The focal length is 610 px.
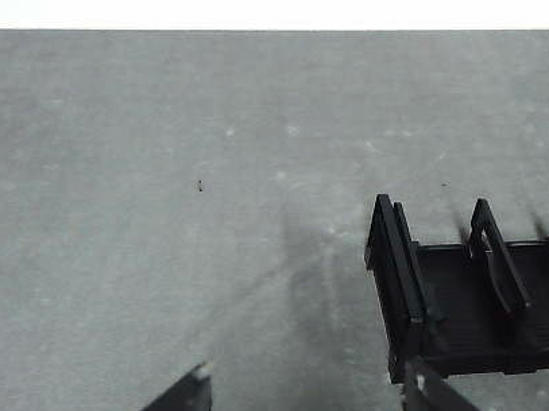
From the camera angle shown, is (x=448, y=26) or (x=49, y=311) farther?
(x=448, y=26)

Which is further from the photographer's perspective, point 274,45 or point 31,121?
point 274,45

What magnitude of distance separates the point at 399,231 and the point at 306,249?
109 mm

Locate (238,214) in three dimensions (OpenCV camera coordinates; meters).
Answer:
(-0.033, 0.009, 0.554)

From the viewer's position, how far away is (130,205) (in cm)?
56.1

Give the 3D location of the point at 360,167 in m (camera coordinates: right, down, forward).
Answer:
(0.085, -0.037, 0.601)

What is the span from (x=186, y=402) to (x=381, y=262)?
38.6 centimetres

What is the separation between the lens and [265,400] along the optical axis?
0.426 meters

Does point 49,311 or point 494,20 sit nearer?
point 49,311

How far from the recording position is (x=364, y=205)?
1.852 feet

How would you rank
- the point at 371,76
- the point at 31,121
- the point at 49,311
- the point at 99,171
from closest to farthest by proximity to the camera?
the point at 49,311 < the point at 99,171 < the point at 31,121 < the point at 371,76

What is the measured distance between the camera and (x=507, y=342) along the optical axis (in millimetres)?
439

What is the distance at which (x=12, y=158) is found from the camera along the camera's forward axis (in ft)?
1.982

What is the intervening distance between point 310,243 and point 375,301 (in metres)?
0.080

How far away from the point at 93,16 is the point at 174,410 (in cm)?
74.7

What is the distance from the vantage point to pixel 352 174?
0.595 meters

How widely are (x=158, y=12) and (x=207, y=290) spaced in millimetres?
418

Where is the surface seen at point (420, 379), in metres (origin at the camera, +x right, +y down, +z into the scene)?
(0.026, 0.032, 0.109)

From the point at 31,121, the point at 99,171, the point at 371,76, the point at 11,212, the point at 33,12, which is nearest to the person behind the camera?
the point at 11,212

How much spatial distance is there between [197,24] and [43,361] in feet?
1.569

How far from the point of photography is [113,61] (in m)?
0.724

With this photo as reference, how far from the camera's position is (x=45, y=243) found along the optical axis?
1.733 feet

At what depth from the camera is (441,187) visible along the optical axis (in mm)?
582
